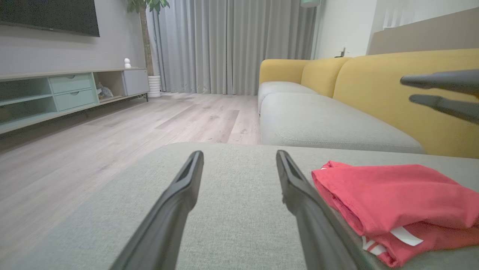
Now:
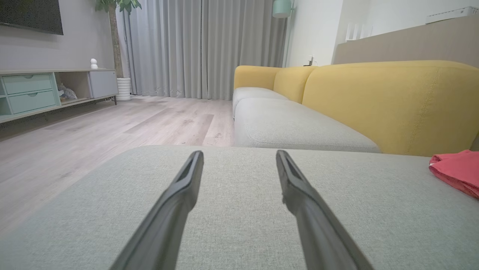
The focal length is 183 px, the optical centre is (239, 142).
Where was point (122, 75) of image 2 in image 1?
[152, 73]
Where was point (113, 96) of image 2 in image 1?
[145, 94]
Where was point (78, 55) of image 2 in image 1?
[113, 56]
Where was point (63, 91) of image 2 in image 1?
[101, 90]
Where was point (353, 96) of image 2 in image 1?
[393, 90]
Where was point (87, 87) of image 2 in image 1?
[121, 86]
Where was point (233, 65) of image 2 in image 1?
[259, 59]
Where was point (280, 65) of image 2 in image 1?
[308, 57]
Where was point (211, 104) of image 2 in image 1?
[237, 99]
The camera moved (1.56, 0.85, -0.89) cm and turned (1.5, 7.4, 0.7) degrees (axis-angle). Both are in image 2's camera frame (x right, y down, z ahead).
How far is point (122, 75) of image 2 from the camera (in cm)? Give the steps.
Match in image 1: (152, 73)
Lens distortion: small
Without the rotation = (152, 73) rotated by (-1.5, -7.4, -0.7) degrees = (121, 75)
Shift in x = 121 - 122 = -1 px, too small to triangulate
Depth: about 290.6 cm
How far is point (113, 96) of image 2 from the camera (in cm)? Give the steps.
Match in image 1: (145, 94)
Lens distortion: small
Without the rotation = (145, 94) rotated by (-1.5, -7.4, -0.7) degrees = (113, 97)
Shift in y = 97 - 96 = 1 px, too small to triangulate
Depth: about 264.5 cm
